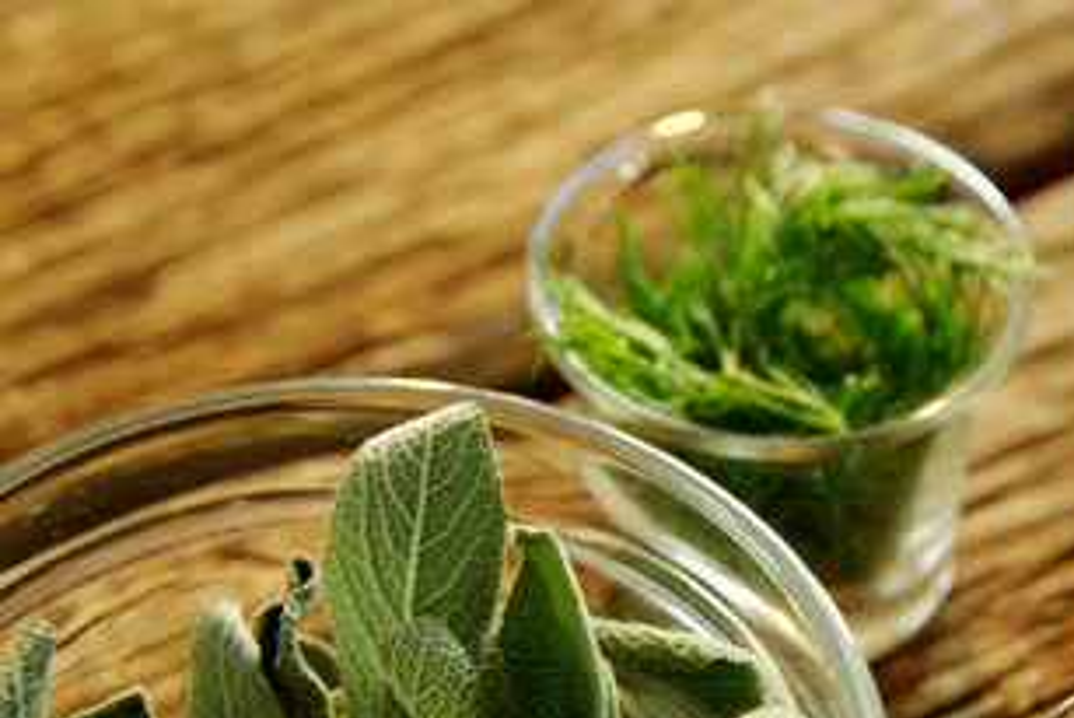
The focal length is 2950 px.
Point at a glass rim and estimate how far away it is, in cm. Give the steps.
Location: (788, 443)
Opposite edges: (526, 274), (1030, 309)
Apparent span = sqrt((1030 - 526)^2 + (309 - 274)^2) = 505 px
Actual span ≈ 6.5 cm
Distance = focal length * actual span / apparent span = 2950 * 6.5 / 505 = 38.0 cm
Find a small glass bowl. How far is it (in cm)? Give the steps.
Location: (799, 481)
Opposite edges: (631, 138), (946, 593)
Apparent span = sqrt((946 - 631)^2 + (593 - 138)^2) = 553 px
Actual span ≈ 7.3 cm
Distance = focal length * actual span / apparent span = 2950 * 7.3 / 553 = 38.9 cm
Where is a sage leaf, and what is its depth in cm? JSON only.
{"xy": [407, 572], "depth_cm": 30.0}
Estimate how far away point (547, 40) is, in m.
0.472
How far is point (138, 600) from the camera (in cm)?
34.0
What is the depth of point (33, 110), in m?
0.460
